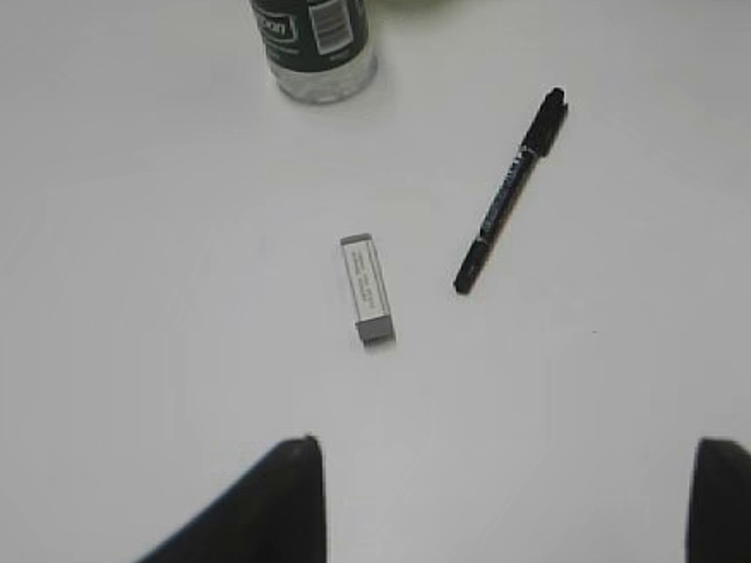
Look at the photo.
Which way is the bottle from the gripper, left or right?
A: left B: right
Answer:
A: left
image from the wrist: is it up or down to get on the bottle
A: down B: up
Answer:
B: up
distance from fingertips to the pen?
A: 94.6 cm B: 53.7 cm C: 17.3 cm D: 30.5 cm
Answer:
D: 30.5 cm
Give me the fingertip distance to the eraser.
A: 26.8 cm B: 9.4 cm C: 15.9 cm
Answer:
A: 26.8 cm
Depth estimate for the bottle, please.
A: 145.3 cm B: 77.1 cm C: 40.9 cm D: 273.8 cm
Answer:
C: 40.9 cm
